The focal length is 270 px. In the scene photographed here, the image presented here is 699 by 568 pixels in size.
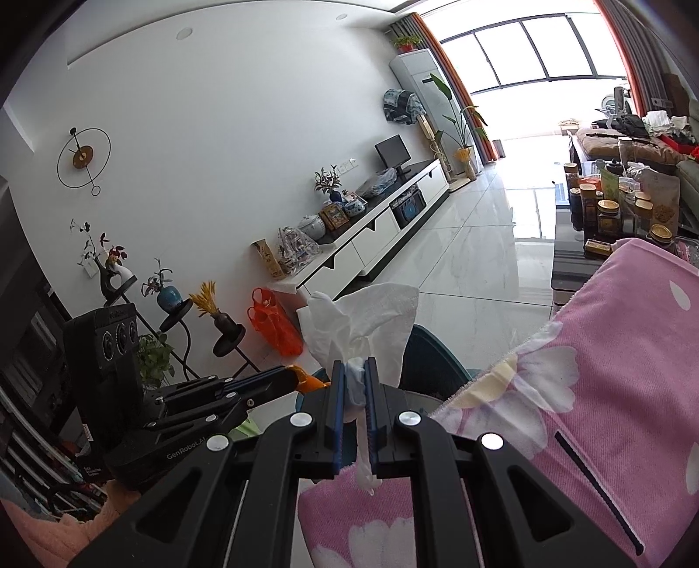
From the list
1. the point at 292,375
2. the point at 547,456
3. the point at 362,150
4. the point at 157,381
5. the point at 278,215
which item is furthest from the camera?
the point at 362,150

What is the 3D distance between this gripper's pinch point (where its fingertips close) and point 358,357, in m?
0.012

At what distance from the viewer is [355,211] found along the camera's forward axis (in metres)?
1.837

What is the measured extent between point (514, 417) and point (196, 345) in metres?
1.683

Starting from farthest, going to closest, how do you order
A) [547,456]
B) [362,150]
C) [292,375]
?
[362,150] → [292,375] → [547,456]

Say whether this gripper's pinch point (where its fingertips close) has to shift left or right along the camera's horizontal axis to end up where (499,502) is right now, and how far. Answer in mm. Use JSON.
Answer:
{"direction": "right", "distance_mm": 33}

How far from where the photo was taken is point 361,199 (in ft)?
6.586

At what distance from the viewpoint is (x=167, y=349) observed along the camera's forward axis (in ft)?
3.721

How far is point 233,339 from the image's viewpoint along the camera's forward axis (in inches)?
54.13

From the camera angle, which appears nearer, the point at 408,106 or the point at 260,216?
the point at 260,216

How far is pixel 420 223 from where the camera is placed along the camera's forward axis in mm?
2194

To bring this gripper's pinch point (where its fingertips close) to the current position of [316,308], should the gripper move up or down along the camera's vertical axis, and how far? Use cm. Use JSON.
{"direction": "up", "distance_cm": 3.3}

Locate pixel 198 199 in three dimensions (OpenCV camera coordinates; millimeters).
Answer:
(-957, -643, 1379)

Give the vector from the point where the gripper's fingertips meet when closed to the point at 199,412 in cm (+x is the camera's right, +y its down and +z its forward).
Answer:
(-9.6, 3.1, 0.8)

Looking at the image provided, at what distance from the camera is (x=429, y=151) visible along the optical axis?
106.37 inches

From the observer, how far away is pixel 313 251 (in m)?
1.711

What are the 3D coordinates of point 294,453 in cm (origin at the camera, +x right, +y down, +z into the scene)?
(-1.6, 4.2, 6.5)

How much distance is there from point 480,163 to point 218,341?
334.3 centimetres

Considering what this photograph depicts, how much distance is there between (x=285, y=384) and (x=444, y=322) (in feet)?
3.813

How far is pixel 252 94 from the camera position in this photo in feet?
4.775

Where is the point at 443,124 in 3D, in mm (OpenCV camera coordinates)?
(1038, -2042, 2455)

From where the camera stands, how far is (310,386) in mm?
201

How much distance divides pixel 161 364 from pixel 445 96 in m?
3.531

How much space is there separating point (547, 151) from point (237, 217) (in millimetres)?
3577

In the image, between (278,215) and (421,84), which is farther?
(421,84)

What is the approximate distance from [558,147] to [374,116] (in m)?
2.479

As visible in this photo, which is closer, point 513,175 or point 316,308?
point 316,308
